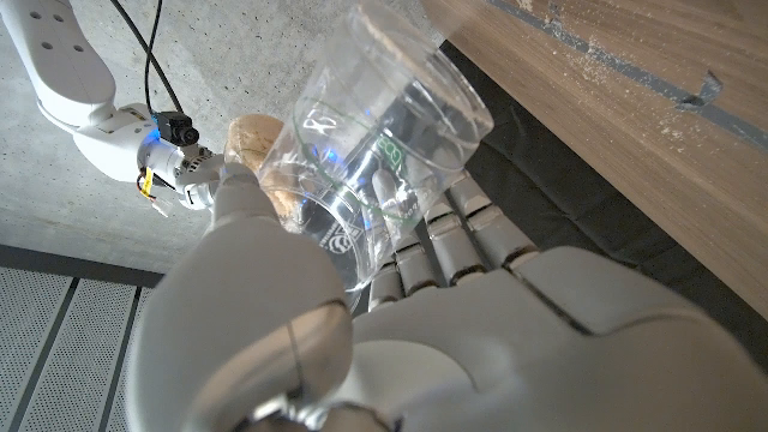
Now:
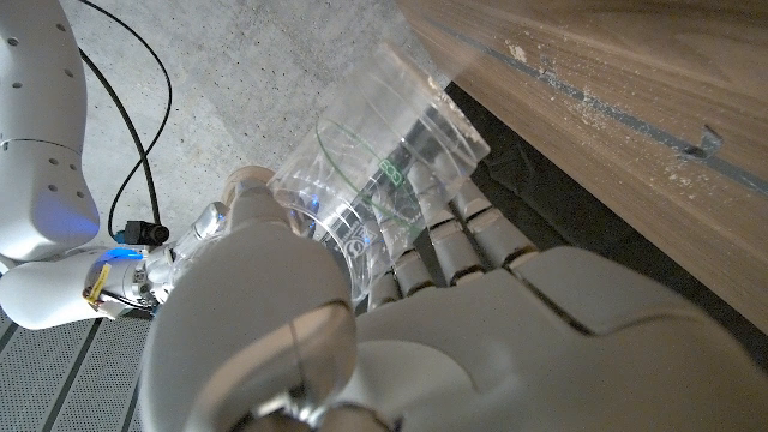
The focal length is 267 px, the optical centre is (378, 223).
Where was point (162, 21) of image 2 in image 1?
out of view
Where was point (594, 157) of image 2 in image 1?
[589, 116]
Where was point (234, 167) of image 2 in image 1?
[215, 125]
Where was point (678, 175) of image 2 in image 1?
[671, 128]
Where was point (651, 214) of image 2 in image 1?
[636, 172]
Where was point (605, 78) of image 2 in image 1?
[614, 25]
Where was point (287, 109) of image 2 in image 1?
[271, 62]
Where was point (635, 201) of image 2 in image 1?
[623, 160]
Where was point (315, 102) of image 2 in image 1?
[301, 55]
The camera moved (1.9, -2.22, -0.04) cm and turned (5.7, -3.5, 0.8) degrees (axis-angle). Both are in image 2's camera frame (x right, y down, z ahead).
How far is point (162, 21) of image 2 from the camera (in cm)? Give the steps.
Same point in image 1: out of view, so can't triangulate
Depth ≈ 67.8 cm
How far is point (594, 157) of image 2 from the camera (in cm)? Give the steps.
Same point in image 1: (589, 116)
Lens distortion: small, but non-square pixels can throw off triangulation
Depth ≈ 37.7 cm
